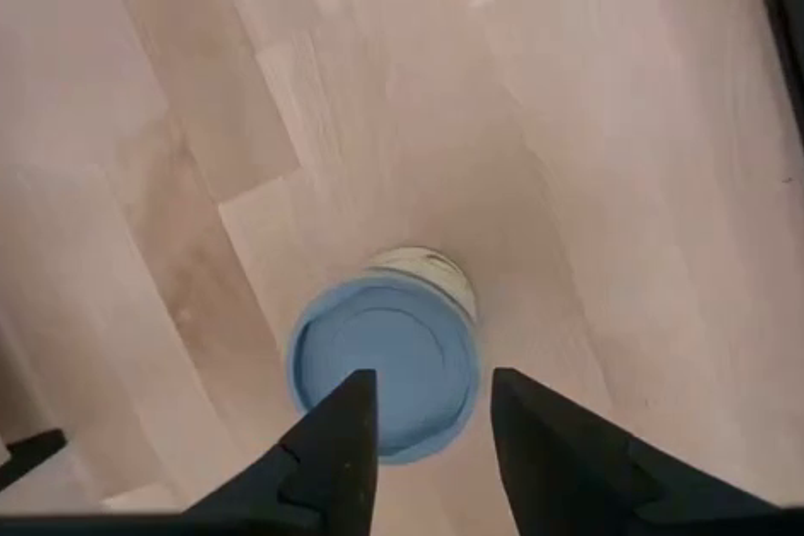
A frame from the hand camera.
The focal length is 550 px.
tool tip to the blue lid along axis - 7.2 centimetres
L/R offset to the blue lid - 1.2 centimetres left
